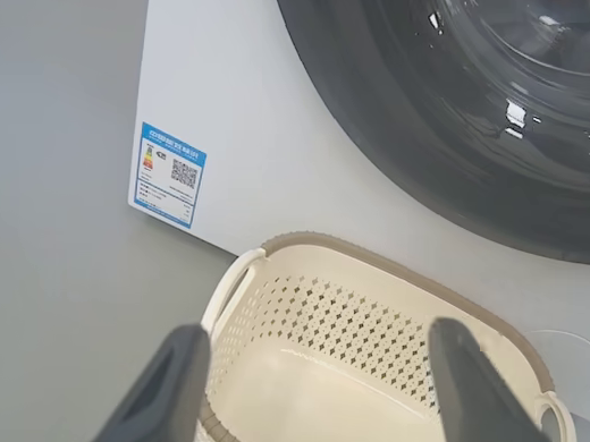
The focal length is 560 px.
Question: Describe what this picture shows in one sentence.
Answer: A cream plastic basket with a perforated side sits in front of a white appliance with a large dark round door, with two blurry gripper fingers at the bottom of the view.

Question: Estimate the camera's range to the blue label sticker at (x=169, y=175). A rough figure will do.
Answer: 0.53 m from the camera.

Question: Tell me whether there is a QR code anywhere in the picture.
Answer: Yes, there is one.

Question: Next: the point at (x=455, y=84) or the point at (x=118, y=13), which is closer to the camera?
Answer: Going with the point at (x=455, y=84).

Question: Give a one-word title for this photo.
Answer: Laundry

